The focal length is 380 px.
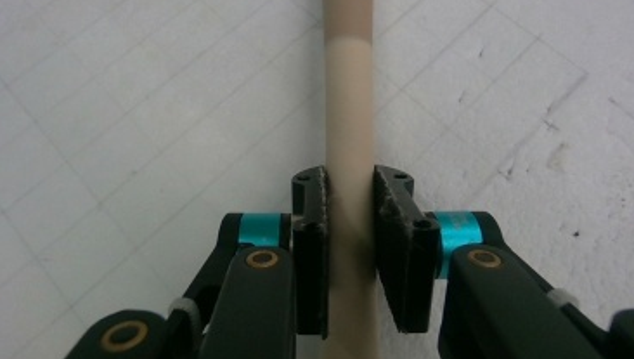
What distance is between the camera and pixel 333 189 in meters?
0.094

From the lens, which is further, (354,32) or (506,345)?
(354,32)

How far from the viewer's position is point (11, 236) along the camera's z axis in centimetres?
11.1

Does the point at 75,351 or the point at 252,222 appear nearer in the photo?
the point at 75,351

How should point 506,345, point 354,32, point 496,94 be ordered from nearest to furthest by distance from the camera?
point 506,345 → point 354,32 → point 496,94

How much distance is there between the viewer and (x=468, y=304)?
0.202 ft

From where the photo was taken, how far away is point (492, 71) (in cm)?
12.6

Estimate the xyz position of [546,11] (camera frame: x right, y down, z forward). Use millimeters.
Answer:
(80, -59, 133)

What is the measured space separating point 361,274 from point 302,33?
87 millimetres

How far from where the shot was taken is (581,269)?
4.17 inches

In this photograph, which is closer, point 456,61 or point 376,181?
point 376,181

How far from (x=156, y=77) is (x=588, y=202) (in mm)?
141

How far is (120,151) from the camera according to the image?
0.389 feet

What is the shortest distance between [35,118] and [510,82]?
0.516 ft

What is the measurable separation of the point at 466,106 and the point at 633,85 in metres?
0.055

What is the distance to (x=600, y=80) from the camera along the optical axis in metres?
0.124

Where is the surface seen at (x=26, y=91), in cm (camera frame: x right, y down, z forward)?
(-9.9, -3.0, 12.6)

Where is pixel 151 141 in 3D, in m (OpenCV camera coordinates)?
(-0.053, -0.012, 0.120)

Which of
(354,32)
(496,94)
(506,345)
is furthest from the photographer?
(496,94)

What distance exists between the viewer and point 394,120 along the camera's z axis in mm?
121

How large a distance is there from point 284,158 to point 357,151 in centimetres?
2.9

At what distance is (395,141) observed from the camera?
0.118 meters
